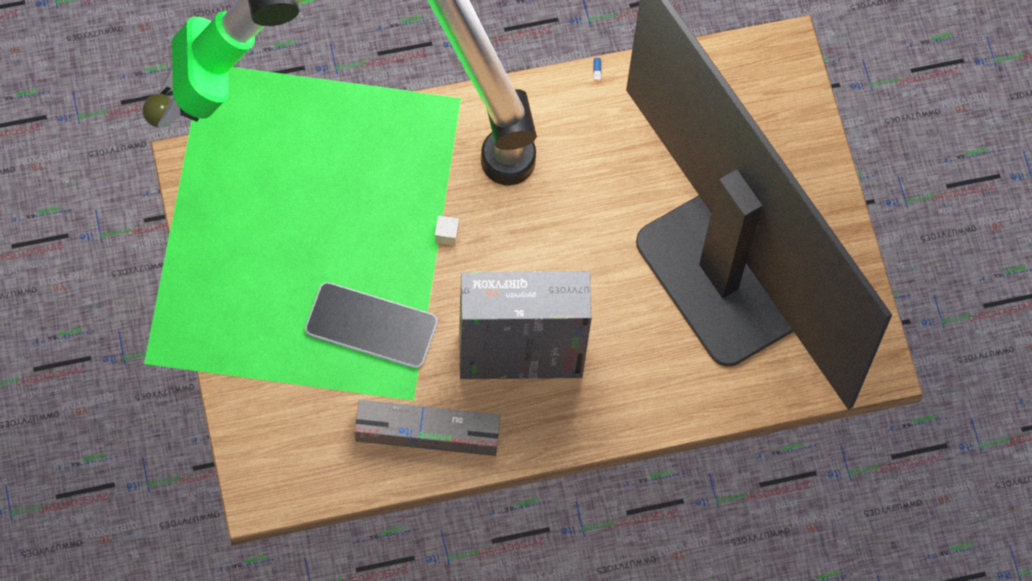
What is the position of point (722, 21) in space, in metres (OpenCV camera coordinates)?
(0.349, -0.454, 4.809)

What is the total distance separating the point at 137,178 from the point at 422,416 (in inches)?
50.44

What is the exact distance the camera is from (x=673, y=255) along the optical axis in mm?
3662

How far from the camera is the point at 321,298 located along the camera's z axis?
3626mm

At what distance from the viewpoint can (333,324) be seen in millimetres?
3614

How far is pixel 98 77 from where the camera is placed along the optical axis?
4734 millimetres

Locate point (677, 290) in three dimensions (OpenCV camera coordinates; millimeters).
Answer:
(207, 0, 3645)

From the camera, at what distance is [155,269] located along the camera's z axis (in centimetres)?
461.0

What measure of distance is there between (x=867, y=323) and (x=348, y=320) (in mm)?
704

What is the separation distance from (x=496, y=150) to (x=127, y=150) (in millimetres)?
1203

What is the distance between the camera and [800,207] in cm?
328.3

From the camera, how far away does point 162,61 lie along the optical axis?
474.8 centimetres

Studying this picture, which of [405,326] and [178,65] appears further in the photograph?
[405,326]

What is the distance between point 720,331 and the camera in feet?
11.894

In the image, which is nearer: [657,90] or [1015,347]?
[657,90]

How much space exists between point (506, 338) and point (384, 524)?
3.482ft

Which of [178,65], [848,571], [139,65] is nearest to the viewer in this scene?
[178,65]
